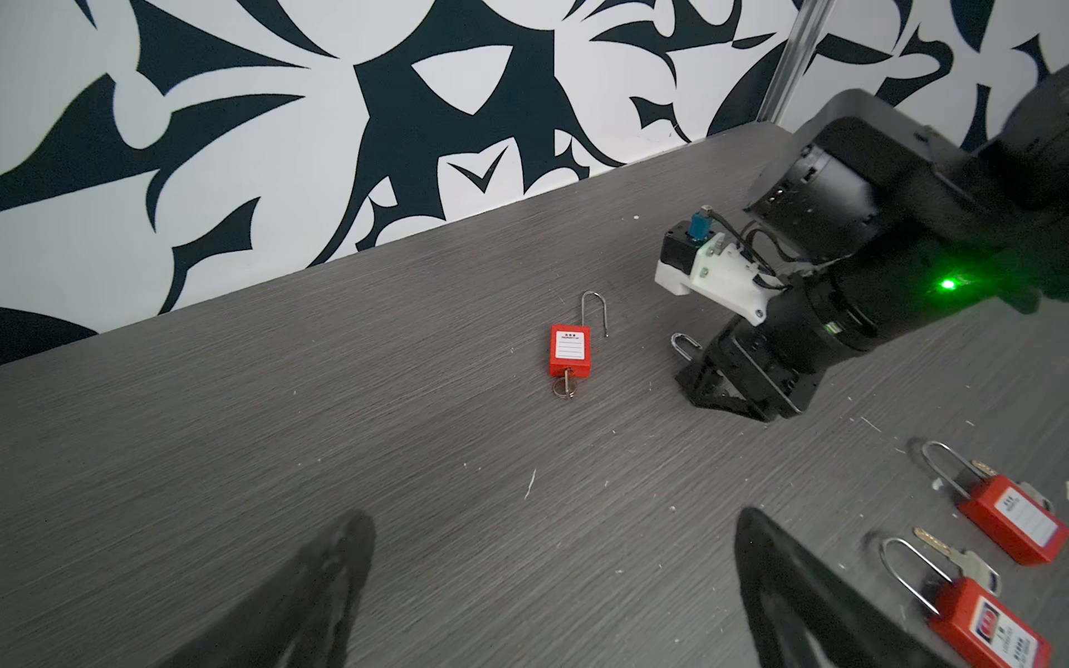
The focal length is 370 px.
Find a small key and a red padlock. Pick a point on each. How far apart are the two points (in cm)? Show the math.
Small key: at (974, 569), depth ~ 27.3 cm
Red padlock: at (974, 622), depth ~ 23.8 cm
Gap in the image plane ~ 4.1 cm
Depth gap = 27.3 - 23.8 = 3.5 cm
Total distance = sqrt(gap in the image plane**2 + depth gap**2) = sqrt(4.1**2 + 3.5**2) = 5.4 cm
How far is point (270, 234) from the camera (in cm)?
42.3
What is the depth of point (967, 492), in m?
0.299
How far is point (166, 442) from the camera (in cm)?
31.9
